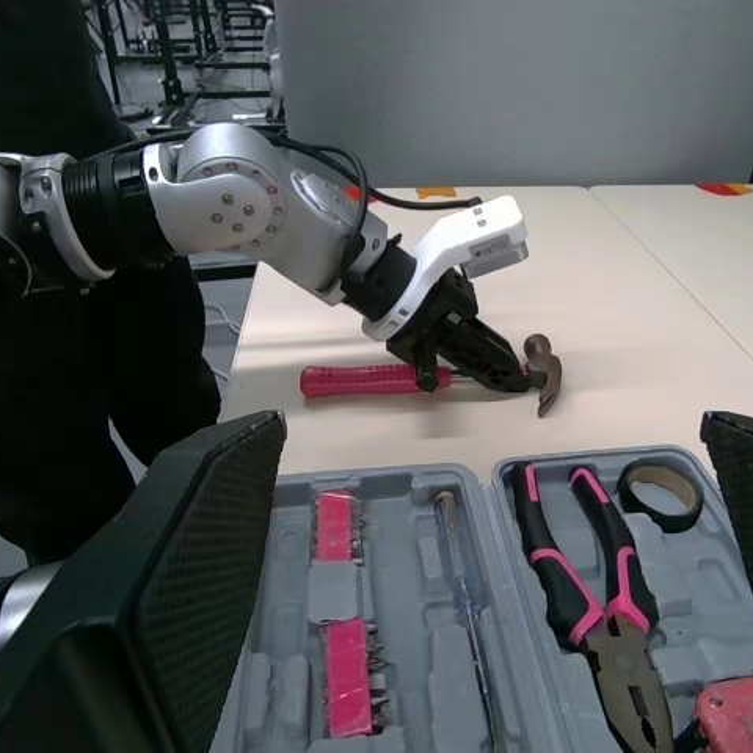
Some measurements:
Prompt: With sorted(objs, key=lambda o: -o.x), would the black tape roll at pixel 640,471 appear before or after a detection at the image's centre column?
A: before
B: after
Response: A

Prompt: If the wrist turned the camera away from the pliers at pixel 606,634, would it be turning left or right?
A: left
B: right
Response: A

